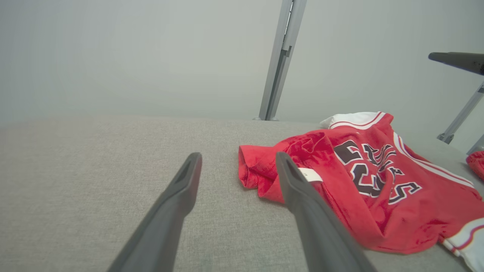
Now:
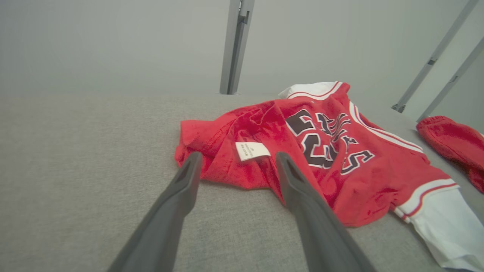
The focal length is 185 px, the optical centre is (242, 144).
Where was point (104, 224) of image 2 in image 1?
[189, 227]
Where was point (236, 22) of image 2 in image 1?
[279, 55]
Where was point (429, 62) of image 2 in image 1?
[480, 90]
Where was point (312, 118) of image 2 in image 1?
[359, 148]
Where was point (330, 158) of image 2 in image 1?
[377, 188]
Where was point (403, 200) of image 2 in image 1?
[452, 232]
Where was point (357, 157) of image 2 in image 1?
[403, 188]
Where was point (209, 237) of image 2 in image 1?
[272, 247]
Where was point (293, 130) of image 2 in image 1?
[341, 159]
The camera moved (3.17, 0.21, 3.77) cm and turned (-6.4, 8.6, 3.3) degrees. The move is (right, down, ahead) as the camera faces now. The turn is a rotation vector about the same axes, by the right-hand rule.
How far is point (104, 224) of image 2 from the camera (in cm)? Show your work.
Match in image 1: (189, 227)
Lens distortion: small
Corrected for the turn = (189, 227) rotated by (6.4, -8.6, -3.3) degrees = (165, 211)
Parallax in x = 165 - 104 = 61 px
Pixels from centre = 165 - 242 = -77 px
Depth = (focal length * move right - pixels from centre * move ahead) / parallax = (185 * 3.17 - (-77) * 3.77) / 61 = (586.45 - (-290.29)) / 61 = 876.74 / 61 = 14.4 cm
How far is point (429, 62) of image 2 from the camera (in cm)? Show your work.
Match in image 1: (480, 90)
Lens distortion: too large to triangulate
Depth by eye ~ 83.5 cm
